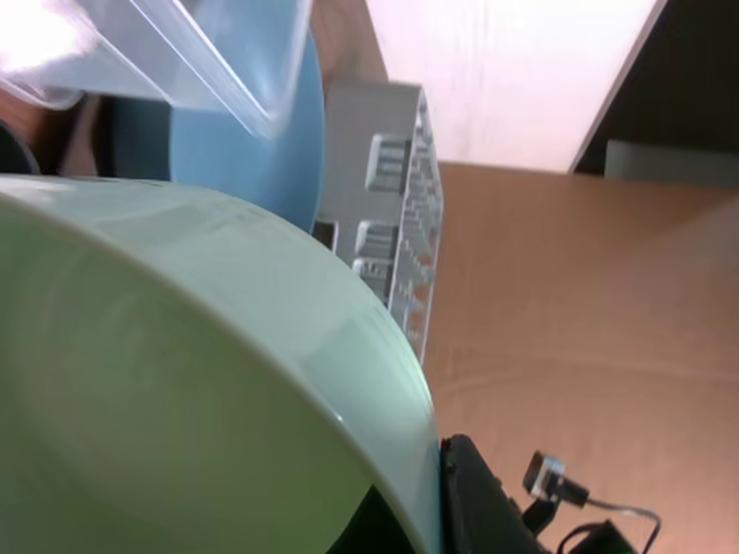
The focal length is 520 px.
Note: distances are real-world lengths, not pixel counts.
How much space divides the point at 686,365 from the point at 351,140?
34.48 inches

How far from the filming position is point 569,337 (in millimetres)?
1067

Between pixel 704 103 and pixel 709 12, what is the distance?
0.550 feet

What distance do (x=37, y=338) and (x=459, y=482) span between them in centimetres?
10.1

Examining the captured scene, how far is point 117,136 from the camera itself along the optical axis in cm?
24.9

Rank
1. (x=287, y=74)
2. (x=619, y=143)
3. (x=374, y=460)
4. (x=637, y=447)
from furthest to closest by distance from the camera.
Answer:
(x=619, y=143), (x=637, y=447), (x=287, y=74), (x=374, y=460)

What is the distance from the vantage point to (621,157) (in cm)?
111.6

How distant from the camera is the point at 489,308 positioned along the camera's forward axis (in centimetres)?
111.0

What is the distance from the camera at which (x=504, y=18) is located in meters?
0.66

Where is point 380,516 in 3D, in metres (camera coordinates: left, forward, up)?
(-0.002, 0.063, -0.029)

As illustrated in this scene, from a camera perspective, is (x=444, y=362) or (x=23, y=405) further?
(x=444, y=362)

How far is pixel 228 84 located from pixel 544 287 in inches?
40.46

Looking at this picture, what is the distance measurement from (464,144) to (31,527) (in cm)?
102.7

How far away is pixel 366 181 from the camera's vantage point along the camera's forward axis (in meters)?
0.56

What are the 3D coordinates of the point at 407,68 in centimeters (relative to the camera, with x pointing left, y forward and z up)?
(-6.2, 80.8, 32.6)

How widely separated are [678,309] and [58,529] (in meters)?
1.16

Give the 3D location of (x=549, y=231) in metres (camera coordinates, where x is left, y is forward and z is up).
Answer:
(-0.396, 1.109, 0.101)

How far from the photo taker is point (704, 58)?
0.92 metres

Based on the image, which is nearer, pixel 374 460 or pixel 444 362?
pixel 374 460

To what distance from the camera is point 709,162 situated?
43.00 inches

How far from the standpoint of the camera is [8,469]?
12.5 cm

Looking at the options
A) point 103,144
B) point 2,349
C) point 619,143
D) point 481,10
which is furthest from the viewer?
point 619,143
